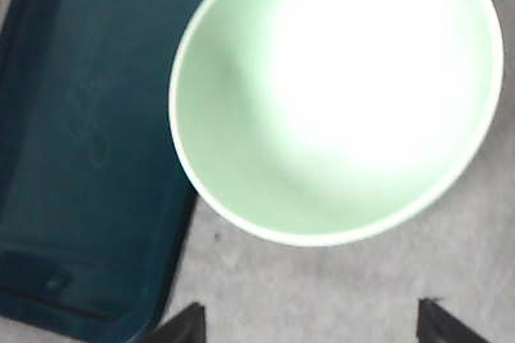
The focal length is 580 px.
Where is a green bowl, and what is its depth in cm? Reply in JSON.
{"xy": [337, 77], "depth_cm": 29.2}
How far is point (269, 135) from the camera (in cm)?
29.5
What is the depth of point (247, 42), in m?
0.28
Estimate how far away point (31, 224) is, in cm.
32.5
